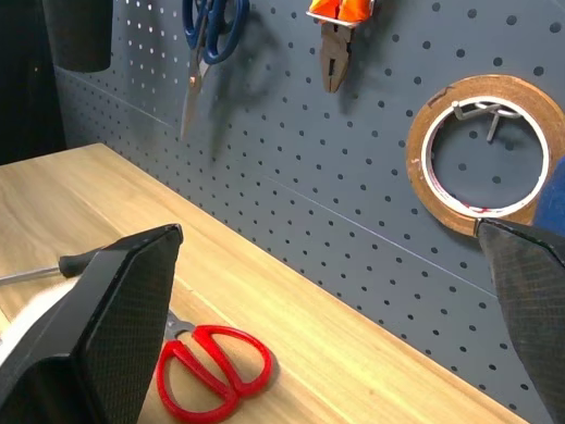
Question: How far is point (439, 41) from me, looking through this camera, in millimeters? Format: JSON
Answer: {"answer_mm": 275}

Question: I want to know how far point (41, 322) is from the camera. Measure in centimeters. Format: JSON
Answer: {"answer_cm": 6.8}

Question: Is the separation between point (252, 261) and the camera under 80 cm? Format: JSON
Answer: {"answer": true}

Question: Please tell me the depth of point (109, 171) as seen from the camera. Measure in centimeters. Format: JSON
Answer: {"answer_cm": 62.2}

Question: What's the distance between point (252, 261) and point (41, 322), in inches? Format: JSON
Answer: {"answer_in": 15.9}

